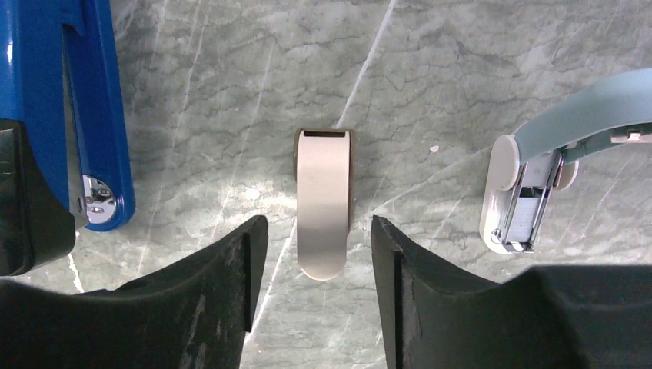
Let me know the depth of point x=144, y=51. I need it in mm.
Point x=144, y=51 sits about 157 millimeters away.
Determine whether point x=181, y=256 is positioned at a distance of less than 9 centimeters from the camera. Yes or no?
No
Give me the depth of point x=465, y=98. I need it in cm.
Maybe 15.8 centimeters.
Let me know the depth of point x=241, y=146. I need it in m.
Roughly 0.172 meters.
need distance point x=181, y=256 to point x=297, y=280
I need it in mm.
71 millimeters or so.
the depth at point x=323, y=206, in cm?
Roughly 13.9 centimeters from the viewpoint.
